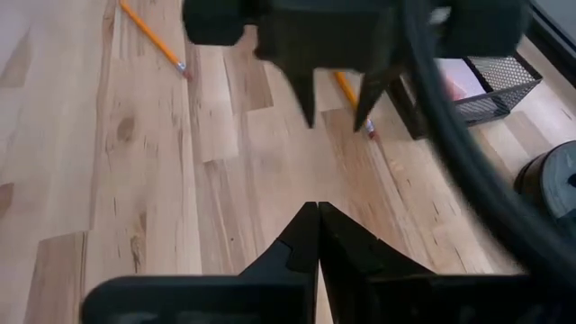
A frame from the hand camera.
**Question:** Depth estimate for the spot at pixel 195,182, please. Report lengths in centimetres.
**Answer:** Roughly 26.3 centimetres.

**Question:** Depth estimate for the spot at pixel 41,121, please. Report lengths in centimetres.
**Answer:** Roughly 29.9 centimetres.

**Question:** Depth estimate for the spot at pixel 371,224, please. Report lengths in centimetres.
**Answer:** Roughly 24.2 centimetres.

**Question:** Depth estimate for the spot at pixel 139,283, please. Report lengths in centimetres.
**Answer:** Roughly 3.4 centimetres.

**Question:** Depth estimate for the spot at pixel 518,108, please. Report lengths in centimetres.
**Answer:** Roughly 29.8 centimetres.

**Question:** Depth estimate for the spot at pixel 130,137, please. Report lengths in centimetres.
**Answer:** Roughly 28.8 centimetres.

